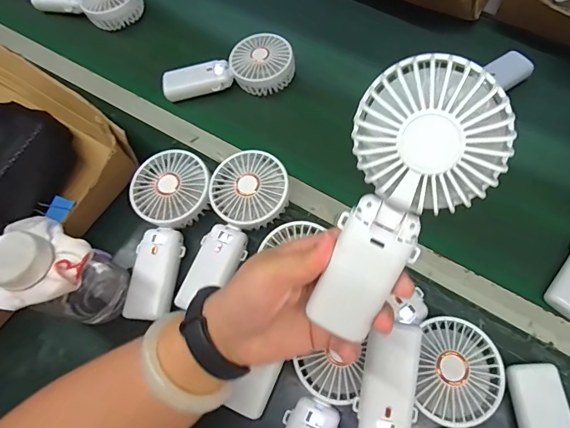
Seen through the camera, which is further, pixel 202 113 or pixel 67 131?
pixel 202 113

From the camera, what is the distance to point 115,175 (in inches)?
19.13

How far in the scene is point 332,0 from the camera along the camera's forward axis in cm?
85.1

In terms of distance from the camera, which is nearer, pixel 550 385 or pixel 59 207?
pixel 550 385

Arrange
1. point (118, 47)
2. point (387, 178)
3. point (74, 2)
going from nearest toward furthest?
1. point (387, 178)
2. point (74, 2)
3. point (118, 47)

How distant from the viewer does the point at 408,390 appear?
0.336 meters

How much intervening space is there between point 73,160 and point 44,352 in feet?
0.704

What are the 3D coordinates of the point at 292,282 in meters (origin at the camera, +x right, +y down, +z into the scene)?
(0.006, 0.043, 0.265)

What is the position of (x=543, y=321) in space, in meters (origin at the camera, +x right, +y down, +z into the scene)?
(0.266, 0.110, 0.397)

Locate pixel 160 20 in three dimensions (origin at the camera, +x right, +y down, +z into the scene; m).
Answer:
(-0.224, -0.355, 0.736)

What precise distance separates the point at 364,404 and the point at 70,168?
424 millimetres

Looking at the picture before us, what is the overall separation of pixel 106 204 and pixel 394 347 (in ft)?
1.187

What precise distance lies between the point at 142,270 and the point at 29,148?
0.208m

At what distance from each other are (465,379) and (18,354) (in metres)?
0.438

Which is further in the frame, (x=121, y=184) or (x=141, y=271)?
(x=121, y=184)

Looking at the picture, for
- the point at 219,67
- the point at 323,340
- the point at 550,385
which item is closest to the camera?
the point at 323,340

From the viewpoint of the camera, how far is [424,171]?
206mm

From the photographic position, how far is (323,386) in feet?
1.208

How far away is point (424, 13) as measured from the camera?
0.619 meters

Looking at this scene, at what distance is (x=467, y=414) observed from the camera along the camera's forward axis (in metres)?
0.338

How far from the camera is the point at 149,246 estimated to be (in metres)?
0.453

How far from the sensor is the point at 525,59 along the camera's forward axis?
50.3cm

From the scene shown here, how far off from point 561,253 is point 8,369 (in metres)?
0.588
